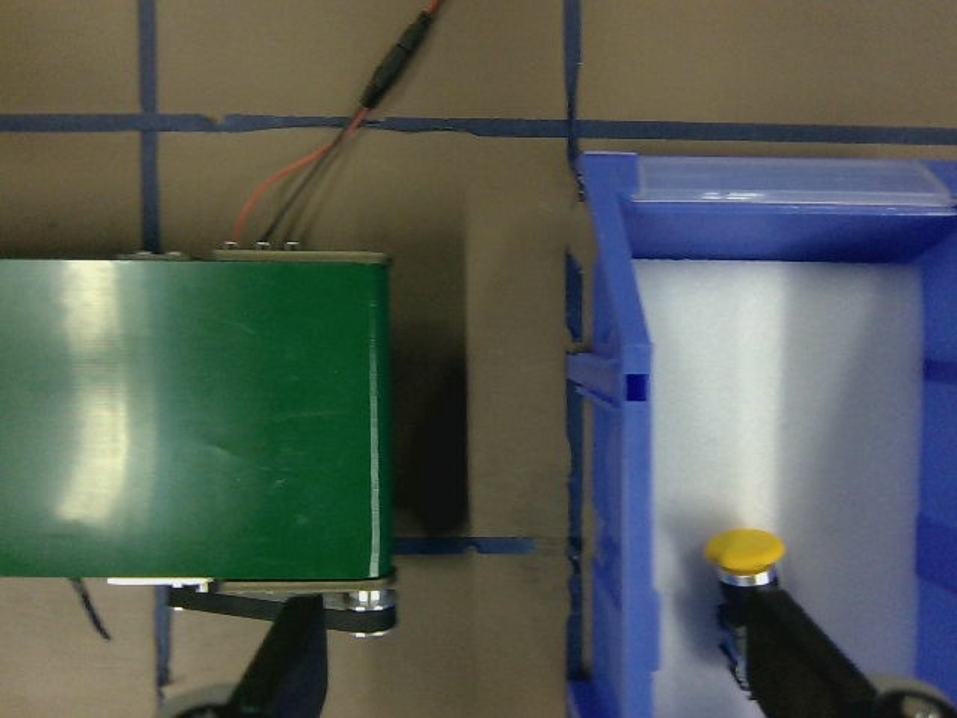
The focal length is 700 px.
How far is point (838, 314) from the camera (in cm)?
37.3
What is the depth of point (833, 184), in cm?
34.1
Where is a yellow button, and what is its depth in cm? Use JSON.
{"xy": [742, 552], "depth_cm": 35.1}
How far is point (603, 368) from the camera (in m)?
0.298
